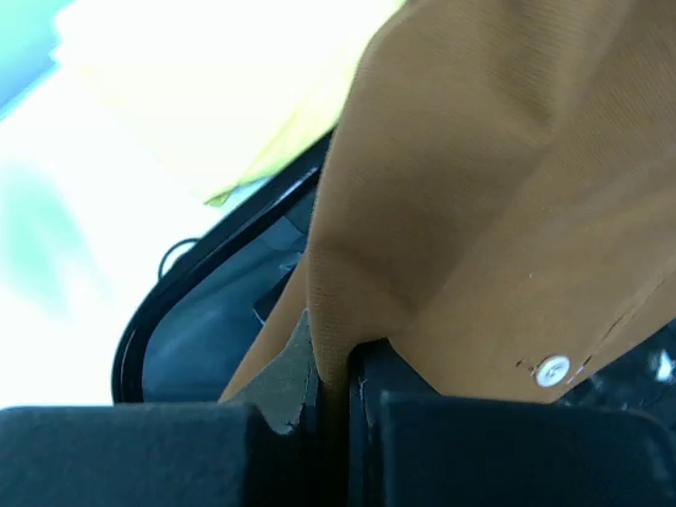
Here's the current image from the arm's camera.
[request] how far the surface at (208, 143) from the surface at (297, 356)
[reply] 36.5 cm
[request] Tell me which of the surface at (208, 143) and the surface at (251, 458) is more distant from the lens.
[reply] the surface at (208, 143)
[request] Depth reading at the surface at (297, 356)?
[reply] 10.6 cm
[request] Check: the surface at (186, 92) nearer than 20 cm to camera? Yes or no?
[reply] no
[request] So how far away from us is the surface at (346, 310) in this picture?
[reply] 10.4 cm
[request] Which is nearer in depth, the surface at (671, 418) or the surface at (432, 495)?
[reply] the surface at (432, 495)
